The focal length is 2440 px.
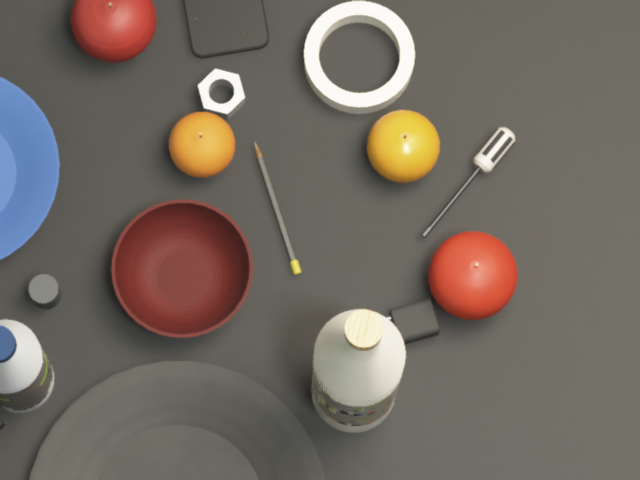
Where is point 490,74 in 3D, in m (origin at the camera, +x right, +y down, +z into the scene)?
(0.159, -0.154, 2.268)

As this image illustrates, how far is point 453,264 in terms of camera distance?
215.5cm

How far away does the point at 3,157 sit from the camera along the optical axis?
2.24m

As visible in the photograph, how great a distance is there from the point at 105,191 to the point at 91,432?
22.5 centimetres

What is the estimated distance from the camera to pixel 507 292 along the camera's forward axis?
2.17 meters

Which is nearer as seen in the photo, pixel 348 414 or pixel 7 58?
pixel 348 414

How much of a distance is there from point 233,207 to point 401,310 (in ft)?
0.60

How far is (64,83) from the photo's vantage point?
7.415 ft

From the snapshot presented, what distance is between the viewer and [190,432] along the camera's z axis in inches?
86.03

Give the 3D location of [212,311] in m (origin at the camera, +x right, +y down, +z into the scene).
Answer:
(-0.097, 0.065, 2.203)

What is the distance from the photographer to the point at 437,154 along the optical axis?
7.253 ft

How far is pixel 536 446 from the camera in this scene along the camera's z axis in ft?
7.19

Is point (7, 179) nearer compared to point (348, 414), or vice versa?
point (348, 414)

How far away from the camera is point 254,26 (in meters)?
2.27

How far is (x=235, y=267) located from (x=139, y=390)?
0.14m

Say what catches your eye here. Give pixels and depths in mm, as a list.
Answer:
- cap (45, 291): 2186 mm
- nut (221, 80): 2248 mm

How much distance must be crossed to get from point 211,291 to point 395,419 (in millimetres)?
203
